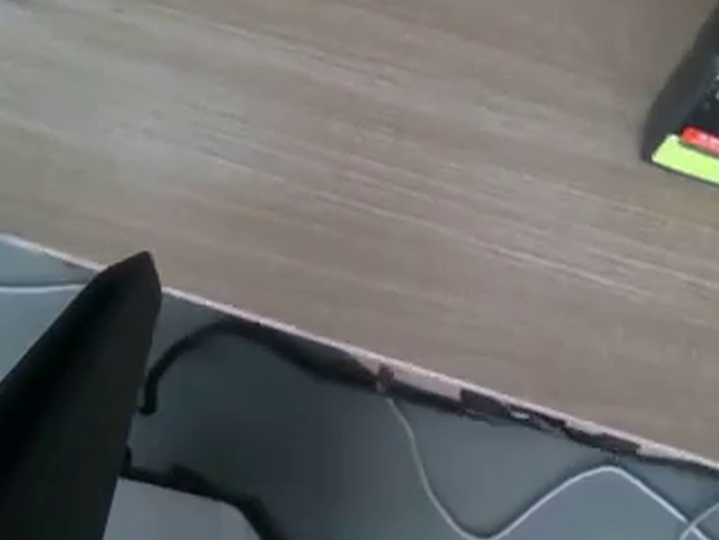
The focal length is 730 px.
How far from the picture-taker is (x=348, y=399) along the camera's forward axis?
3.454ft

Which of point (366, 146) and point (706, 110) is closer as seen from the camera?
point (706, 110)

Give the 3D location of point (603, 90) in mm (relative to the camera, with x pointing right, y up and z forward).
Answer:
(118, 86, 351)

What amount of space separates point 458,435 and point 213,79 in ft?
2.483

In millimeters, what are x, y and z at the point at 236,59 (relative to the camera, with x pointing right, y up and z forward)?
(-62, 107, 378)

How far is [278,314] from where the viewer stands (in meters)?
0.342

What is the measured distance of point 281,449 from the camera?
1047mm

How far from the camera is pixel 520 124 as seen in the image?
0.352 metres

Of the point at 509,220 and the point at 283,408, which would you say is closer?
the point at 509,220

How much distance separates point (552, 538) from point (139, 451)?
0.603 metres

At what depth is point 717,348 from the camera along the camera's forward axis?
318 millimetres

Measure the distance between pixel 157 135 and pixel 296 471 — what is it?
2.479ft

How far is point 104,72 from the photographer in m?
0.386

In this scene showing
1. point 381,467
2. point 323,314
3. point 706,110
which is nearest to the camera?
point 706,110

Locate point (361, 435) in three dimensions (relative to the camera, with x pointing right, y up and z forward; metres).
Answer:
(0.005, -0.240, 1.040)

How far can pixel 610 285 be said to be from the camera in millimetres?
329

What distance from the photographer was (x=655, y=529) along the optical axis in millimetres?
965

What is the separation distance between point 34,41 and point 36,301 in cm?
82.9

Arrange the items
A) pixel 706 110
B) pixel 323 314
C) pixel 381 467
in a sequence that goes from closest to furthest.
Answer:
pixel 706 110, pixel 323 314, pixel 381 467

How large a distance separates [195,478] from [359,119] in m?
0.815

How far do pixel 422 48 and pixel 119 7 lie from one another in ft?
0.531

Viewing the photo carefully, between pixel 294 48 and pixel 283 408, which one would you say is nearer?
pixel 294 48

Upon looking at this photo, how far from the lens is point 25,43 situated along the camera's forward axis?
1.297 feet
